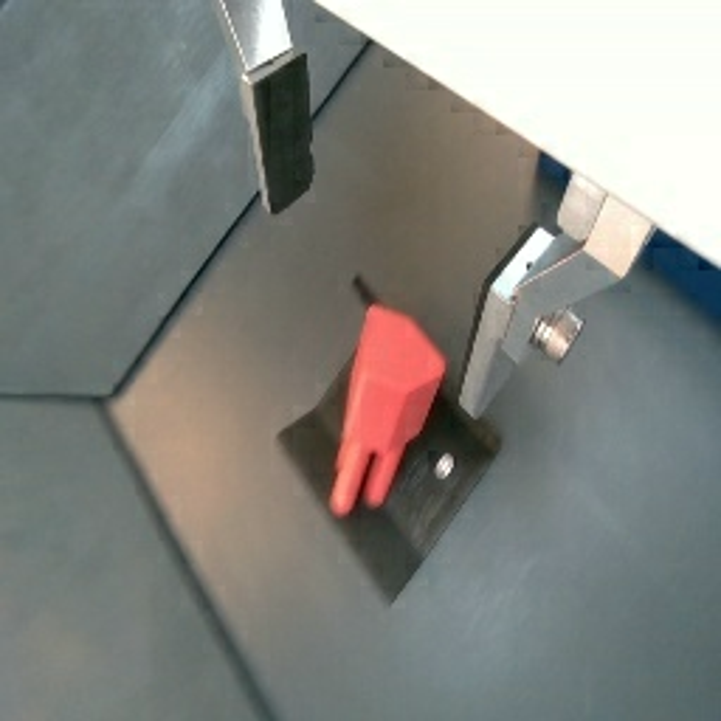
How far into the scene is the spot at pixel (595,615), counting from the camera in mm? 284 mm
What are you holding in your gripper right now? Nothing; the gripper is open and empty
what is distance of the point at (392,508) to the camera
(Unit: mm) 322 mm
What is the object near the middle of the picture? A red plastic piece with two prongs, like a plug
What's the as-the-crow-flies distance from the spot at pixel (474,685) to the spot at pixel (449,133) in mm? 318 mm
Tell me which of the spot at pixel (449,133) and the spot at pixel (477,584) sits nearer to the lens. The spot at pixel (477,584)
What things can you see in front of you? Red two-pronged object, dark recessed holder, grey panels, two gripper fingers
